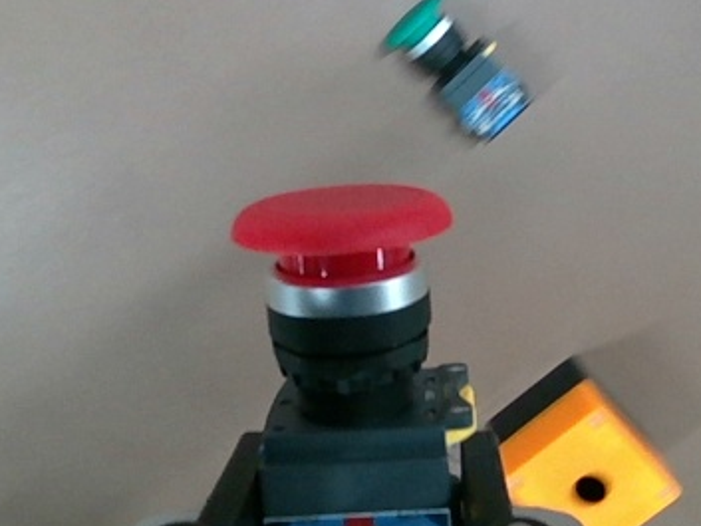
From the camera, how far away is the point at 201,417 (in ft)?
1.645

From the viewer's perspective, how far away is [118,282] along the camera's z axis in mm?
472

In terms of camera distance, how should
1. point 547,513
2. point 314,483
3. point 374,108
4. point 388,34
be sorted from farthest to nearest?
point 374,108
point 388,34
point 547,513
point 314,483

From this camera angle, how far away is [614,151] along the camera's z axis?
429mm

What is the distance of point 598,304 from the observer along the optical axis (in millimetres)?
463

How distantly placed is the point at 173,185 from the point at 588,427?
27.0 centimetres

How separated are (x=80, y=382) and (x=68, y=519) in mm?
101

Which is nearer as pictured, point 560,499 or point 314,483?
point 314,483

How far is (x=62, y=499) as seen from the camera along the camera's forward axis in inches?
20.72

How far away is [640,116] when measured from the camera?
42.1cm

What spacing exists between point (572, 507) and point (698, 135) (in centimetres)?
22.4

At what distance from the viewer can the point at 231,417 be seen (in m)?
0.501

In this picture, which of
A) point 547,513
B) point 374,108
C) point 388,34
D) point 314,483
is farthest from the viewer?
point 374,108

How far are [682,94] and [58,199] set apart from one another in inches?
14.26

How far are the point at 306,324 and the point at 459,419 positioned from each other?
3.4cm

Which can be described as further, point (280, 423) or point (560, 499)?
point (560, 499)

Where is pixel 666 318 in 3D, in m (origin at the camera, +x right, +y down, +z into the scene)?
(0.195, 0.035, 0.464)

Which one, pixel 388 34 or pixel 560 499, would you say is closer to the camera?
pixel 388 34

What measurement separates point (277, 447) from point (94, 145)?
0.345 metres

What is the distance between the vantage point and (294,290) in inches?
5.35

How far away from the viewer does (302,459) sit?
139 mm

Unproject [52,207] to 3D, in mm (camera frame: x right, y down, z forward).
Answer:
(-171, -33, 457)

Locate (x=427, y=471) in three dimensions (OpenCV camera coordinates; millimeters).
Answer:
(14, 36, 136)
